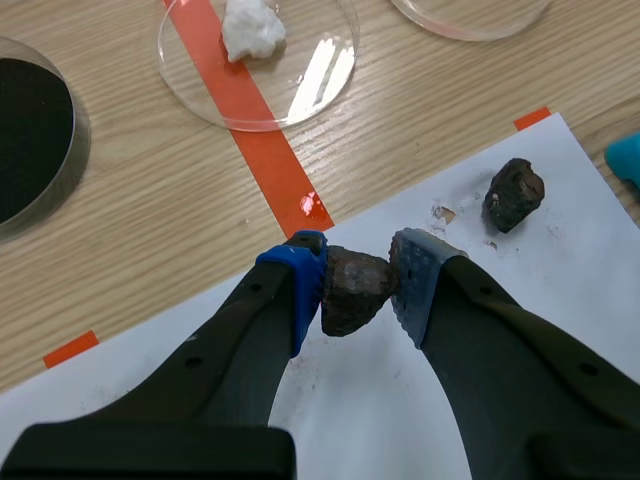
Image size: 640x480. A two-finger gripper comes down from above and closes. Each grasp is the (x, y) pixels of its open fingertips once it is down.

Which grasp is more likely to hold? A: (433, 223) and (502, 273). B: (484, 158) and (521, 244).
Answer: B

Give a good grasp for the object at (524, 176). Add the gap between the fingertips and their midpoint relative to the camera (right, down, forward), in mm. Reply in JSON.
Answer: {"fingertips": [[451, 155], [563, 242]], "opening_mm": 58, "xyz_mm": [76, -21, 163]}

